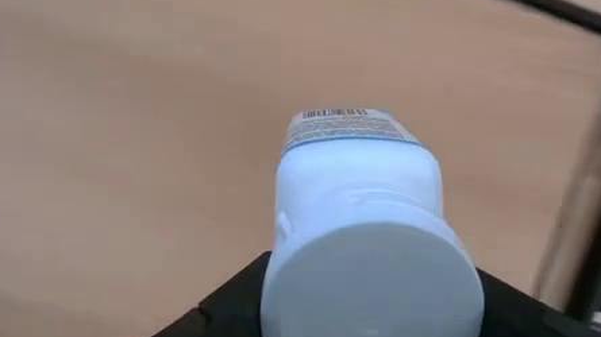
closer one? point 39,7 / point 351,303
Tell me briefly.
Point 351,303 is the nearer one.
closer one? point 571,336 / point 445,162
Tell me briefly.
Point 571,336 is the nearer one.
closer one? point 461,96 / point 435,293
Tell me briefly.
Point 435,293 is the nearer one.
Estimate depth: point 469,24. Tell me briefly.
20.3 cm or so.
